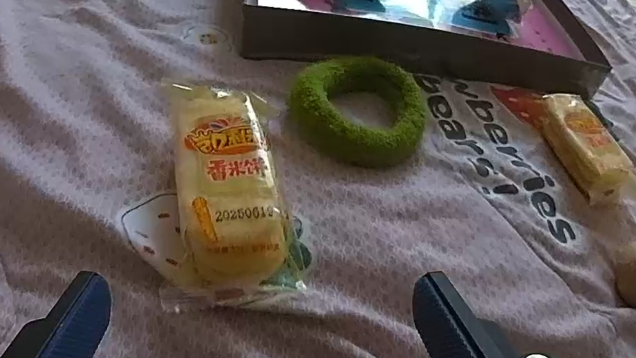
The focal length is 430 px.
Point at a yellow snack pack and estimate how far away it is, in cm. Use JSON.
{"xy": [235, 223], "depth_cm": 14.7}
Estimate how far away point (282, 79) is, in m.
0.246
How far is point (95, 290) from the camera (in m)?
0.106
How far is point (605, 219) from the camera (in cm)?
19.1
